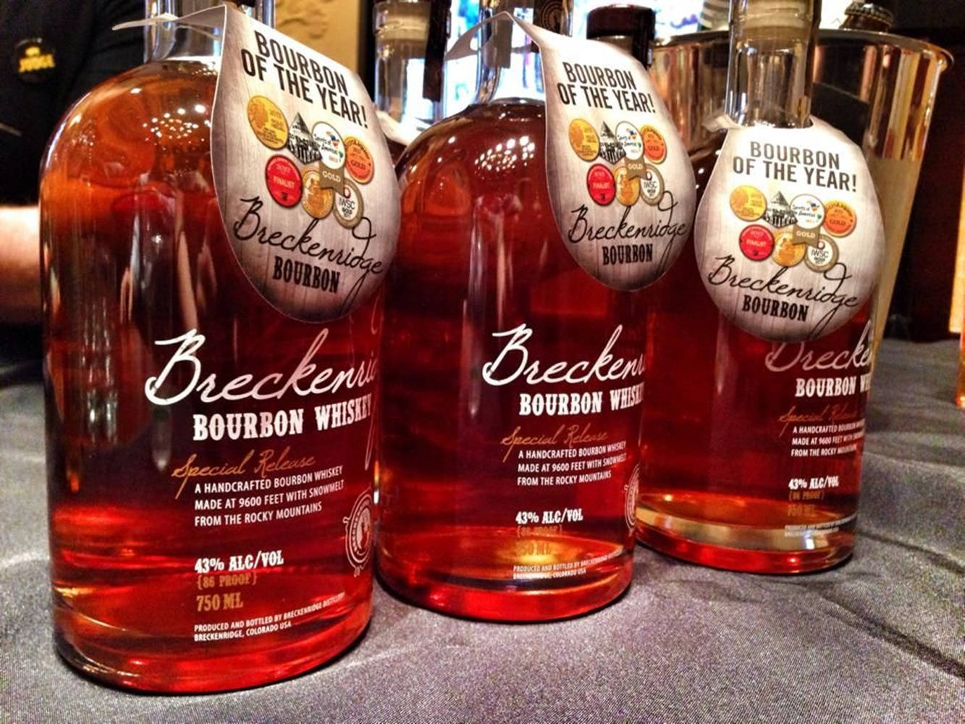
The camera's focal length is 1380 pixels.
1. In terms of distance from the camera, does the metal ice bucket @ column 845, row 100 exceed point column 344, row 111? Answer yes or no.
Yes
2. depth from camera for point column 896, row 531
Answer in m.
0.817
3. What's the range from the camera to point column 295, row 456 in m?
0.590
4. At what distance from the camera does point column 495, row 503 appear in m?
0.669
5. What's the spatial distance between point column 896, row 531 and the metal ice bucket @ column 845, row 100 in m?
0.260
